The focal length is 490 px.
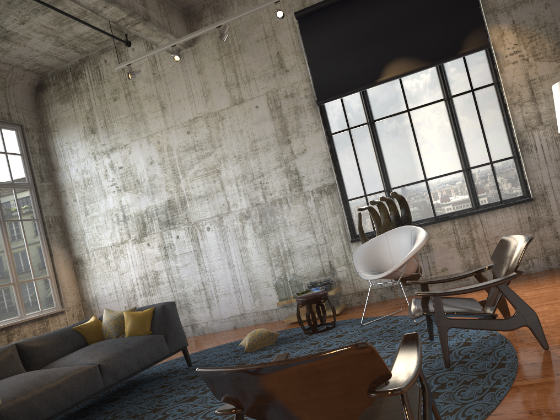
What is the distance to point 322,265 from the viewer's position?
24.5 ft

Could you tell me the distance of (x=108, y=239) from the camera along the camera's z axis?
8.76 m

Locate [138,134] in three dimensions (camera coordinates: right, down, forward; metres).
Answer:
(-2.45, -1.31, 8.50)

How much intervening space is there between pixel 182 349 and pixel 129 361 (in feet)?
3.24

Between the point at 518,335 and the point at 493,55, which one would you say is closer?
the point at 518,335

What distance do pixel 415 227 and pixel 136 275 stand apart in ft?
16.7

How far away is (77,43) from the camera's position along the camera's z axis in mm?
8347

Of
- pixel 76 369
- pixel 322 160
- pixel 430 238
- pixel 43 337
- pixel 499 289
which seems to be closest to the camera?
pixel 499 289

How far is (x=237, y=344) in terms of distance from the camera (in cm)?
646

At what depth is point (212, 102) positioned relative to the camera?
8.02 m

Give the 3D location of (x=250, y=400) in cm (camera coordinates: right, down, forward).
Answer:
(-12, 76, 192)

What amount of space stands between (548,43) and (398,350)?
5.76 meters

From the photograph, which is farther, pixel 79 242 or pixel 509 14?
pixel 79 242

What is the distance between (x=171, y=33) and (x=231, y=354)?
4.82m

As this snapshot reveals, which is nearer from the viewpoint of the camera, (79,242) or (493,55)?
(493,55)

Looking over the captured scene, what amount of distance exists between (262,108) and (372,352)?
21.1ft

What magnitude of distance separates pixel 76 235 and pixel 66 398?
5432 millimetres

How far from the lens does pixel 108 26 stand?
806 cm

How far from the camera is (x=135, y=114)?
852 cm

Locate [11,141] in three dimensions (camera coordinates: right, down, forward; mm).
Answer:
(-4685, -1185, 8567)

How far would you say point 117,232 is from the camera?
342 inches

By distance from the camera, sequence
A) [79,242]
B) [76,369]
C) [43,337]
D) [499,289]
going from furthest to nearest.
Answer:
[79,242]
[43,337]
[76,369]
[499,289]

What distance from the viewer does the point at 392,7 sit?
7022 mm
